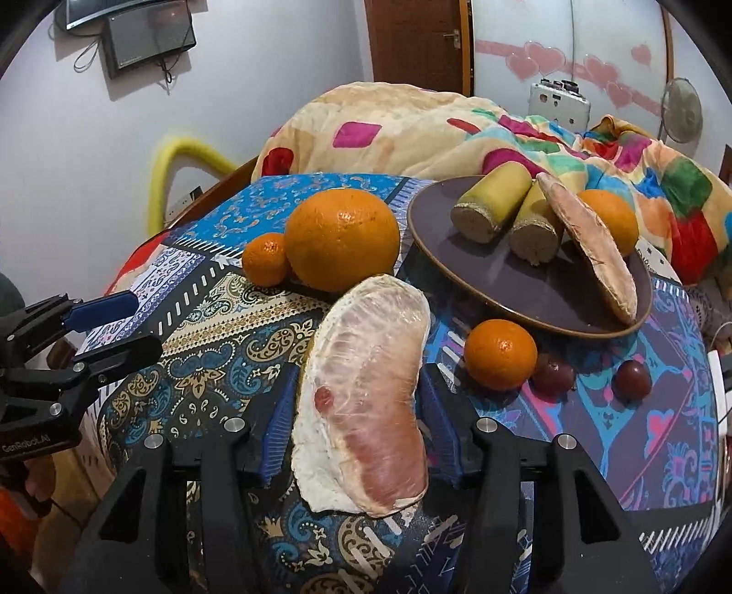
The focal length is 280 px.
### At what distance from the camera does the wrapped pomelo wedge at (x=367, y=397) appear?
4.0 inches.

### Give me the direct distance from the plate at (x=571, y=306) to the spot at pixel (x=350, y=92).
28.4 inches.

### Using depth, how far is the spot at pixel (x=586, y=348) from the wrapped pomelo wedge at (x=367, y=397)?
5.0 inches.

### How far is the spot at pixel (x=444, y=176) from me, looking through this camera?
15.4 inches.

